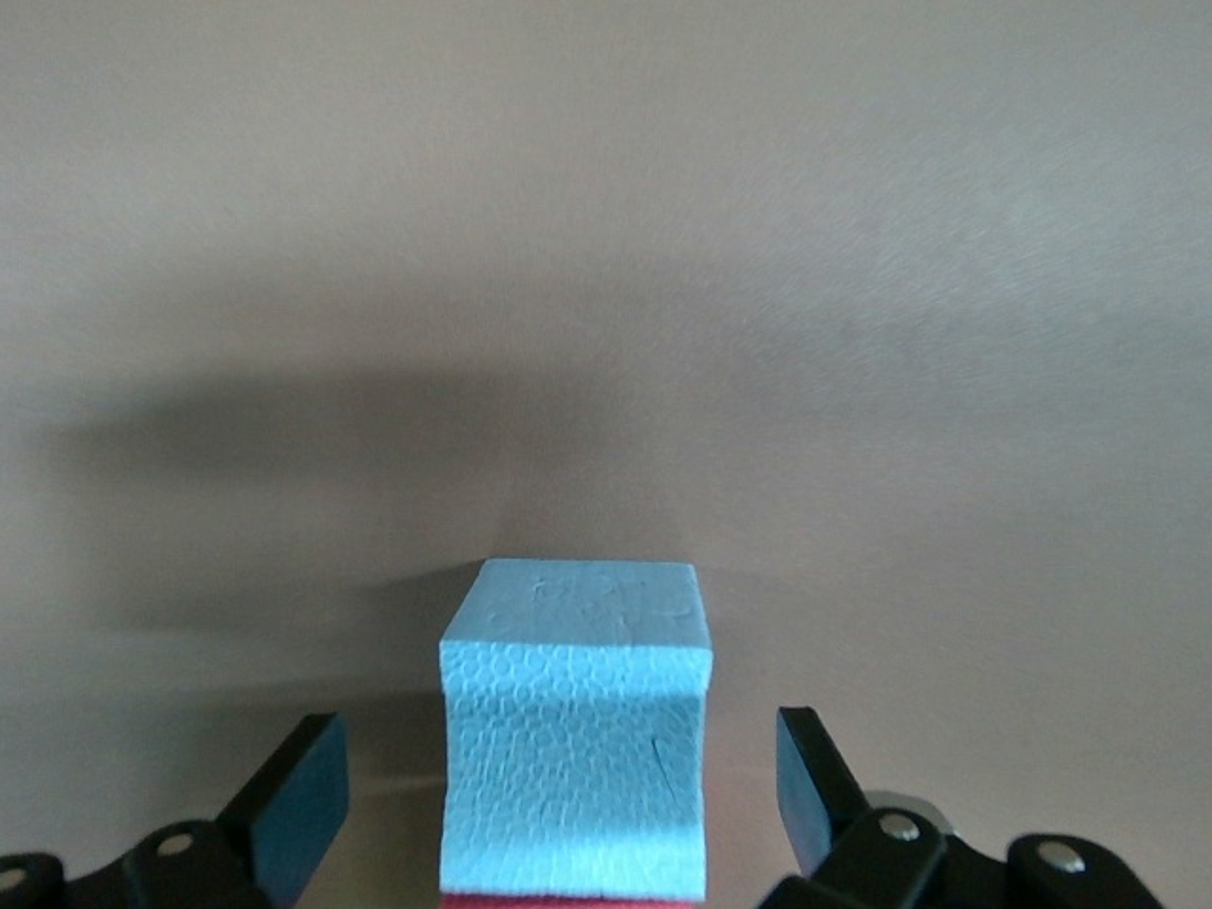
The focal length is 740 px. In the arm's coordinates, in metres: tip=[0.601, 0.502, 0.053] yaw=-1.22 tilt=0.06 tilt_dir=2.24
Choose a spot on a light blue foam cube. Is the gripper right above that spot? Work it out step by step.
Light blue foam cube: at (574, 703)
Where the gripper would land: (562, 724)
Offset right in the image ≈ 0.004 m
Offset up in the image ≈ 0.008 m
Image right, in the arm's axes = (cos(yaw), sin(yaw)) = (cos(-1.22), sin(-1.22)) = (0.344, -0.939)
Image up, in the arm's axes = (-sin(yaw), cos(yaw)) = (0.939, 0.344)
Move = offset right · image right + offset up · image up = 0.004 · (0.344, -0.939) + 0.008 · (0.939, 0.344) = (0.009, -0.001) m
New position = tip + move = (0.601, 0.502) + (0.009, -0.001) = (0.610, 0.501) m
Length of the move = √(0.009² + (-0.001)²) = 0.009 m
Lined up (within 0.02 m)? 0.009 < 0.02, so yes
